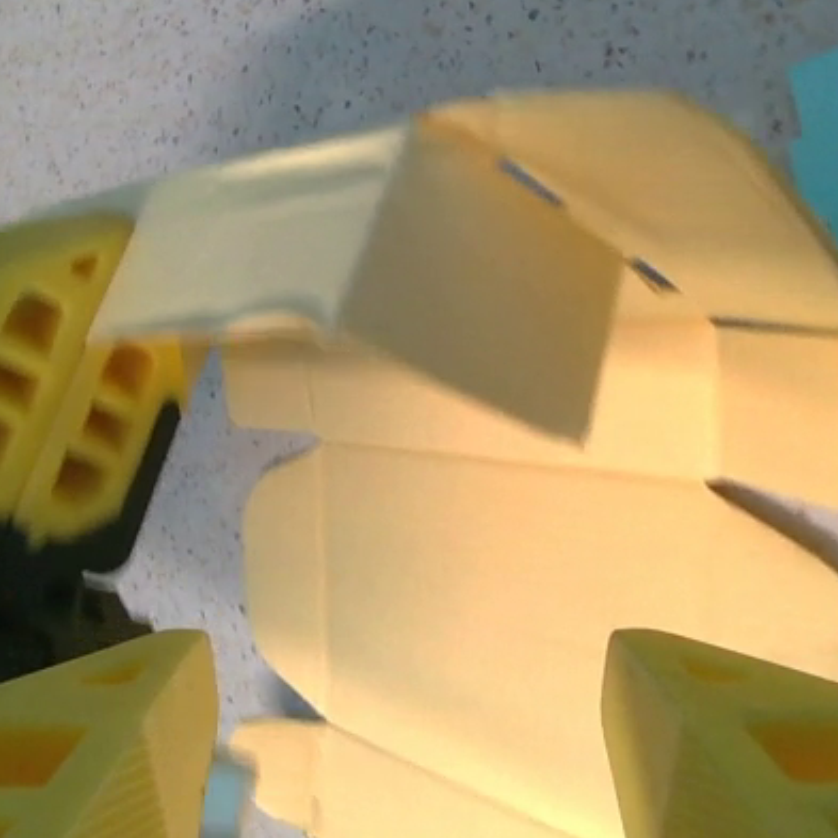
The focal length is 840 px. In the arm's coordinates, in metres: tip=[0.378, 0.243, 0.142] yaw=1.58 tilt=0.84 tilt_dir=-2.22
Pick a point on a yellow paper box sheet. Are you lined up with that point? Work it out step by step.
Yellow paper box sheet: at (566, 566)
Where the gripper would land if lowered vertically: (787, 512)
Error right in the picture: about -0.058 m
Error up in the picture: about -0.020 m
Picture right, in the arm's axes = (cos(yaw), sin(yaw)) = (cos(1.58), sin(1.58)) = (-0.009, 1.000)
Picture up, in the arm's axes = (-sin(yaw), cos(yaw)) = (-1.000, -0.009)
Move = error right * picture right + error up * picture up = -0.058 * (-0.009, 1.000) + (-0.020) * (-1.000, -0.009) = (0.021, -0.058) m
Goal = tip + move = (0.378, 0.243) + (0.021, -0.058) = (0.399, 0.185) m
Length of the move = sqrt(0.021^2 + (-0.058)^2) = 0.062 m
Lined up (within 0.02 m)? 0.062 >= 0.02, so no
